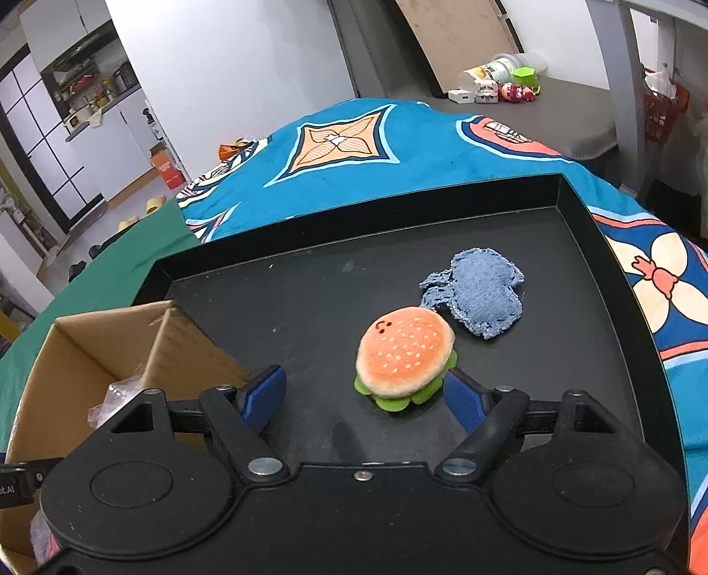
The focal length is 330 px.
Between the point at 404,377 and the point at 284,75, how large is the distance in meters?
1.511

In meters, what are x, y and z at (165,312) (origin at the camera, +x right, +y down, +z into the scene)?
(-0.094, 0.010, 0.138)

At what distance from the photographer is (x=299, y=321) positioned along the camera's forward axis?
24.2 cm

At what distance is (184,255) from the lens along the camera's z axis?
30.3 centimetres

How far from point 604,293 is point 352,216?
20.2 cm

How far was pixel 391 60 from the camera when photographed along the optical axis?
0.553 metres

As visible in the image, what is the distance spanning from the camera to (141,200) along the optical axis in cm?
186.0

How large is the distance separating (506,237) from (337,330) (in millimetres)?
146

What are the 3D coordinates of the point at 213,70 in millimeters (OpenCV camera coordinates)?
(-624, -929, 1047)

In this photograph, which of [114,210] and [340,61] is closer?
[340,61]

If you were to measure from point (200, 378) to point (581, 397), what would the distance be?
160 mm

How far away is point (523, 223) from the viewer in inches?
9.41

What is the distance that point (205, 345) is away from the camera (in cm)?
15.4

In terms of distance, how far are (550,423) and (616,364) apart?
0.124 meters

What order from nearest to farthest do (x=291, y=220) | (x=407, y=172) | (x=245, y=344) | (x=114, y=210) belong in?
(x=245, y=344) → (x=291, y=220) → (x=407, y=172) → (x=114, y=210)

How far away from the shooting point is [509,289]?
0.198 m

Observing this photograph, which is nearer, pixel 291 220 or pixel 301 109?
pixel 291 220

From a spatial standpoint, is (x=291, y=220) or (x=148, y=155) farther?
(x=148, y=155)

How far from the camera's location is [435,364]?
164 mm

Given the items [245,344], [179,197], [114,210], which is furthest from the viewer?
[114,210]

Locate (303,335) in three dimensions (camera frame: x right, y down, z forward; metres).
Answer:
(-0.042, 0.031, 0.232)

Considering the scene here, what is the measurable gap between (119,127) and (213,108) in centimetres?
135.1

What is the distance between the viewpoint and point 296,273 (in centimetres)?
27.4
